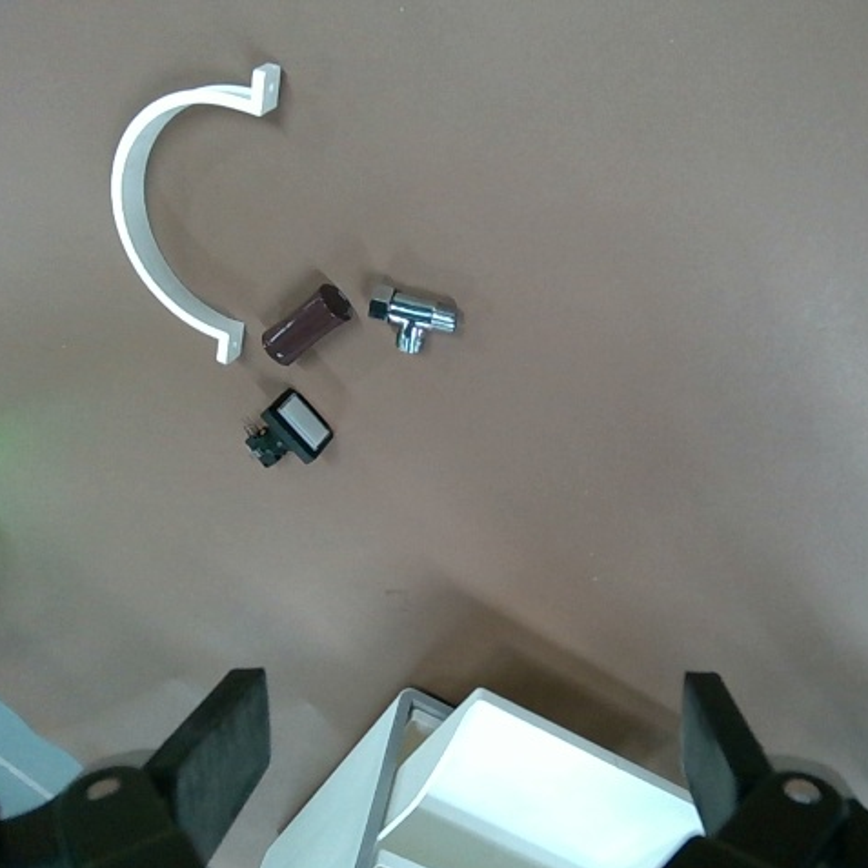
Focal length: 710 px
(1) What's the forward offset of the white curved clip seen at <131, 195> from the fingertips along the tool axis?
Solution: Something like 31.4 cm.
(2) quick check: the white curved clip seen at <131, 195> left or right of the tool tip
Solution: From what I can see, left.
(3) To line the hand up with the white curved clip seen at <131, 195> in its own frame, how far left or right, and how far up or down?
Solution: Go 24.5 cm left and 19.9 cm up.
